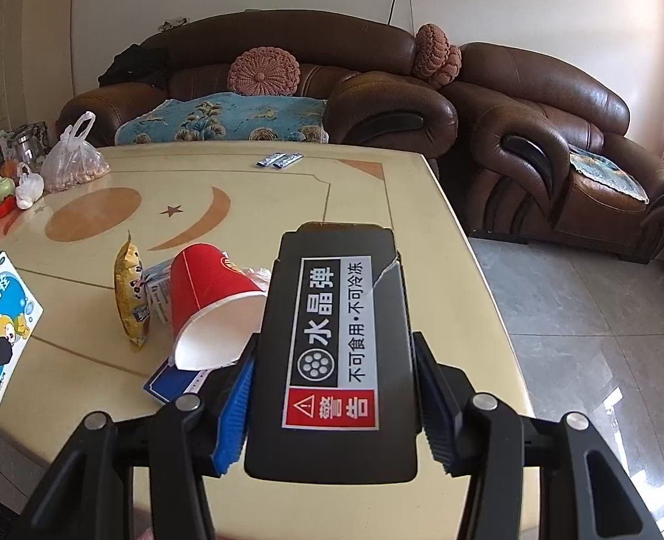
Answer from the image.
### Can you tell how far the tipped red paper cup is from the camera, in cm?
Roughly 20.1 centimeters from the viewpoint.

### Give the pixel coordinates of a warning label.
[340, 351]

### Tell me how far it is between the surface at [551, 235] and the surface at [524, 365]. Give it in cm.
roughly 75.9 centimeters

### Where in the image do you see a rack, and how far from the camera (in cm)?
I can't answer that: there isn't a rack in the photo.

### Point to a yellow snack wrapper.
[130, 295]

